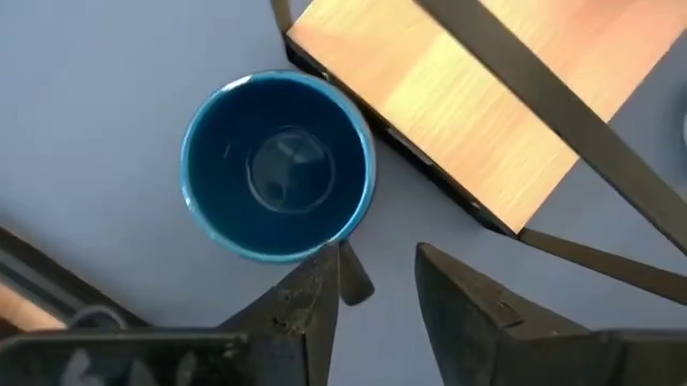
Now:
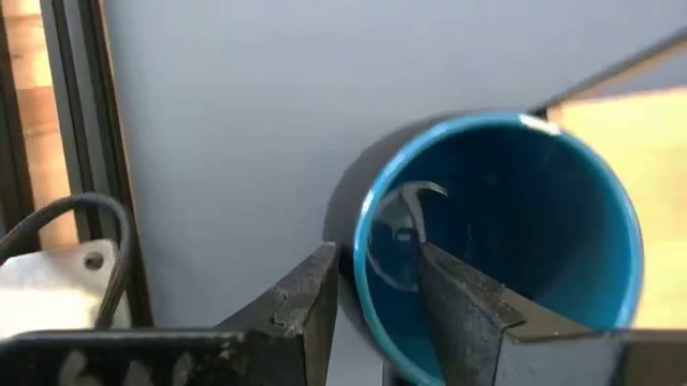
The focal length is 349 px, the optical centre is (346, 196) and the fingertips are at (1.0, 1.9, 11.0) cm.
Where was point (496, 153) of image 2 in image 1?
[262, 100]
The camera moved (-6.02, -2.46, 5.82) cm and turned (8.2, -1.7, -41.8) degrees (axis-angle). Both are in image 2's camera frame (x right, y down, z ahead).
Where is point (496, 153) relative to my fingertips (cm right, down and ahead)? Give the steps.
Match in image 1: (262, 100)
Lens distortion: small
Without the rotation = (262, 100) rotated by (-8.2, 1.7, 41.8) degrees = (340, 122)
Parallax in x = 340 - 496 = -156 px
Pixels from centre = 340 - 346 = -6 px
Depth = (focal length · move right - pixels from centre · move ahead) / parallax = (349 · (-6.02) - (-6) · 5.82) / (-156) = (-2100.98 - (-34.92)) / (-156) = -2066.06 / (-156) = 13.2 cm
Right of the camera = (x - centre x) · depth / focal length = (496 - 346) · 13.2 / 349 = 5.7 cm
Down from the camera = (y - centre y) · depth / focal length = (153 - 196) · 13.2 / 349 = -1.6 cm
Offset = (right, down, depth) - fingertips = (5.7, -1.6, 13.2) - (1.0, 1.9, 11.0) = (4.7, -3.5, 2.2) cm
Would closing now pinch that exact spot? no
